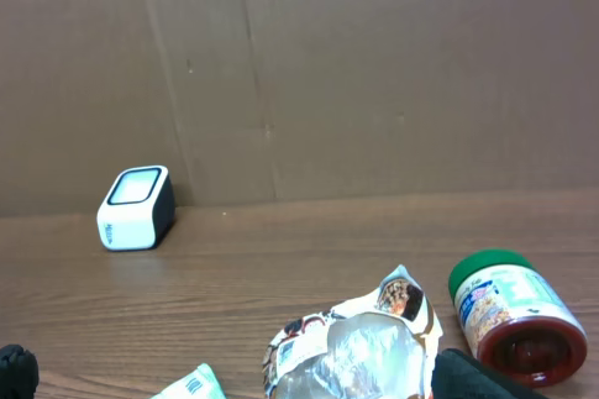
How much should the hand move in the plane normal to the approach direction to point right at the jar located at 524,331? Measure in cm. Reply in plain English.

Move the gripper 17.9 centimetres to the right and 9.9 centimetres down.

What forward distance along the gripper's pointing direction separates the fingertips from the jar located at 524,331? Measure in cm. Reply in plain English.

Roughly 13.1 centimetres ahead of the tips.

